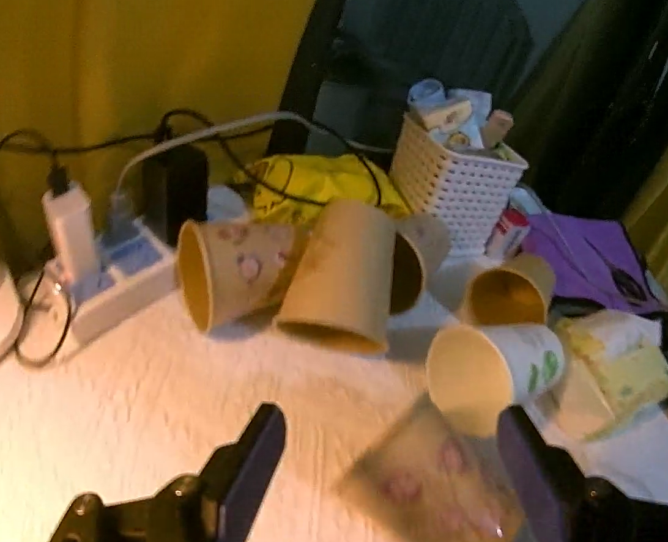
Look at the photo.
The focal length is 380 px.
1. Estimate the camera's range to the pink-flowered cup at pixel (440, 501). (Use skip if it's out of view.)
13.4 centimetres.
